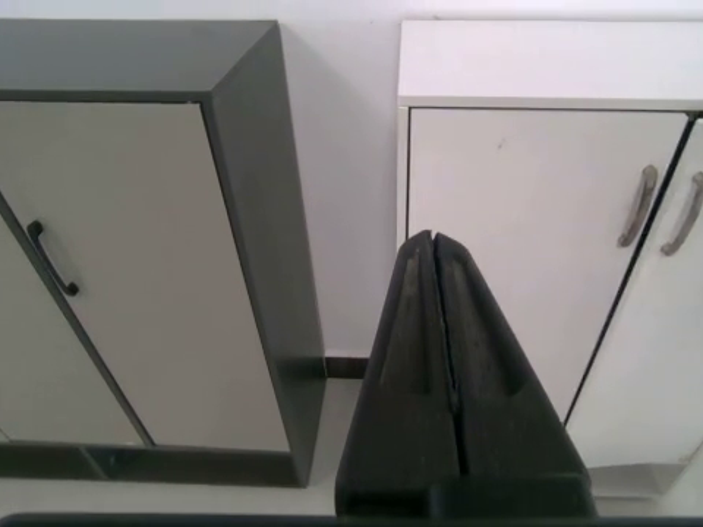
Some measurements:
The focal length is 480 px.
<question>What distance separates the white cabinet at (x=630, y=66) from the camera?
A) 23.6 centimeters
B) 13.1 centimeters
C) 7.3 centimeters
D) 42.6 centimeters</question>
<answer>D</answer>
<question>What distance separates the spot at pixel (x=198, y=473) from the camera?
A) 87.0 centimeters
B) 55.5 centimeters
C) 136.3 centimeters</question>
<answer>A</answer>
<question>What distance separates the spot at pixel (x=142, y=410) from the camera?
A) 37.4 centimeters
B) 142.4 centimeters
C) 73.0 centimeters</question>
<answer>C</answer>
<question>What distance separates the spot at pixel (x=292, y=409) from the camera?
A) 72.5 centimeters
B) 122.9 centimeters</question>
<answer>A</answer>
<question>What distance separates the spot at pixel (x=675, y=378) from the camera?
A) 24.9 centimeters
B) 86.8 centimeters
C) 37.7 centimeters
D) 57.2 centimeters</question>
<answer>D</answer>
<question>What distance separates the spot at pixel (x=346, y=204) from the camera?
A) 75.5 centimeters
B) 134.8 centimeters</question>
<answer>A</answer>
